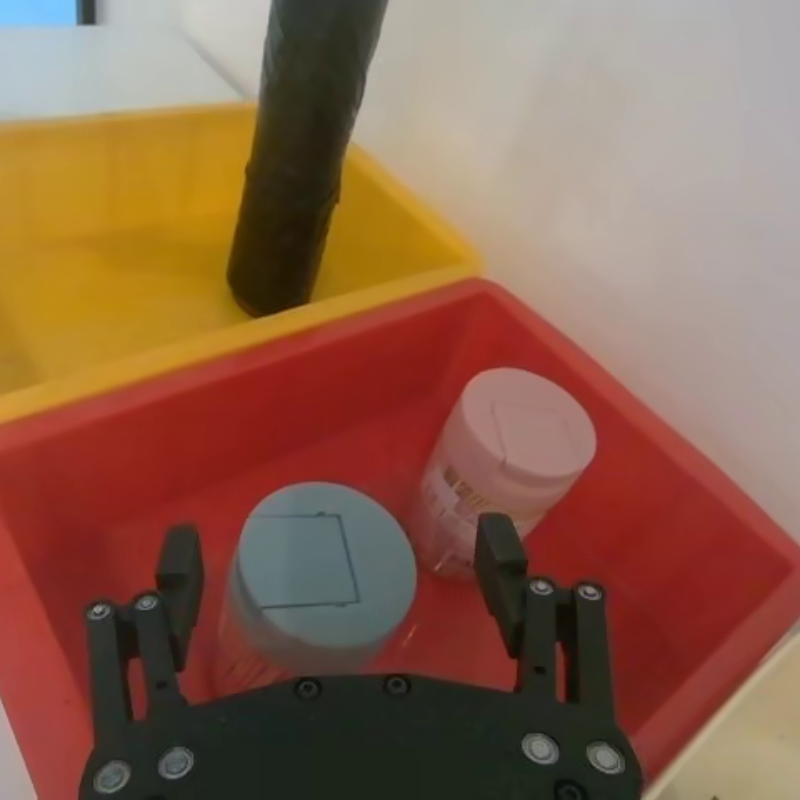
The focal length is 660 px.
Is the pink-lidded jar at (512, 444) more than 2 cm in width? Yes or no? yes
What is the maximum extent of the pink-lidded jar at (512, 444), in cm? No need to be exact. 9
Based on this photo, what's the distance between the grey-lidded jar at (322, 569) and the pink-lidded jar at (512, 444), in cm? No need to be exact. 8
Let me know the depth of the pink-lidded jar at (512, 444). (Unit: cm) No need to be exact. 22
